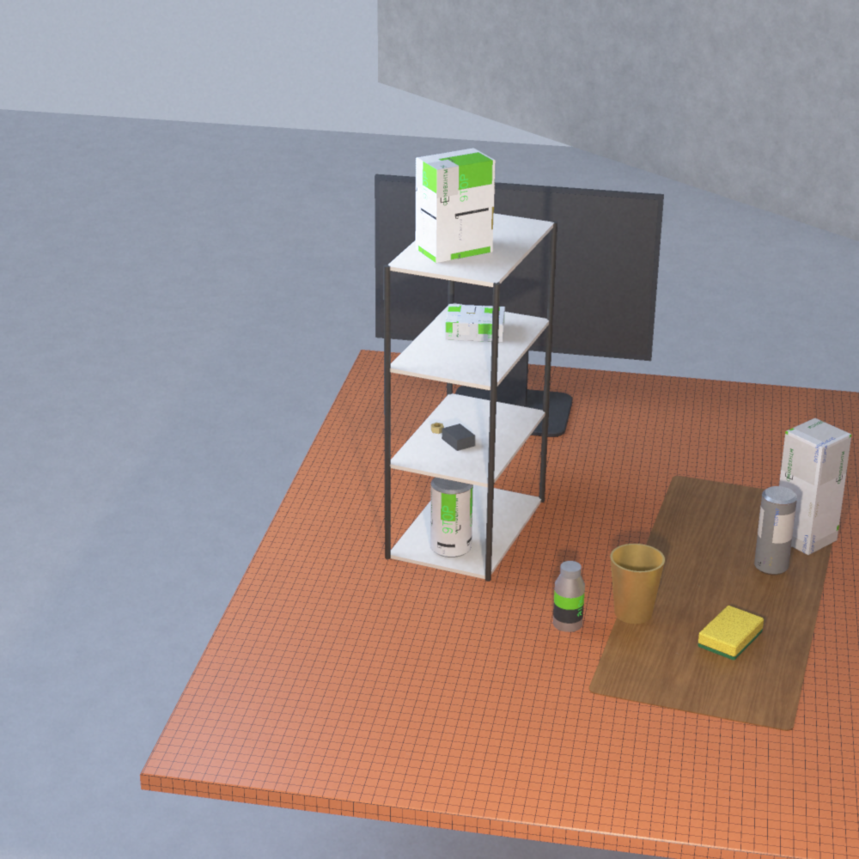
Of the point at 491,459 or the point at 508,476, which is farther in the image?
the point at 508,476

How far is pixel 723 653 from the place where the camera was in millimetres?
2472

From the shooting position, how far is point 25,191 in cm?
653.2

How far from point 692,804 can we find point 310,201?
4.544 m

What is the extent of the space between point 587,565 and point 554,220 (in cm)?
64.2

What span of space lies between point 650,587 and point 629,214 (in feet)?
2.426

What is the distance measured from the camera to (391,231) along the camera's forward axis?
9.965 ft

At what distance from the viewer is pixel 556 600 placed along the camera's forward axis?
2.519 metres

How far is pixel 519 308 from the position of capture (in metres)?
3.060

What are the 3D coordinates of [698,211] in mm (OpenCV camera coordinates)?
(1007, -814, 6397)

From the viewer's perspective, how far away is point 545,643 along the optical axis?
8.213ft

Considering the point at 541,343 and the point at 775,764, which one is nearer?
the point at 775,764

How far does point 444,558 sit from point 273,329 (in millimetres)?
2816

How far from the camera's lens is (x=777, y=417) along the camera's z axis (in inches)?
124.17

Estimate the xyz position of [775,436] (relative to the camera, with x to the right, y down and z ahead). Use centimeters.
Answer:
(62.4, 1.3, 308.7)

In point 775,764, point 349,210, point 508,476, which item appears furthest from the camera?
point 349,210

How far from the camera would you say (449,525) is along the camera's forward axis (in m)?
2.669
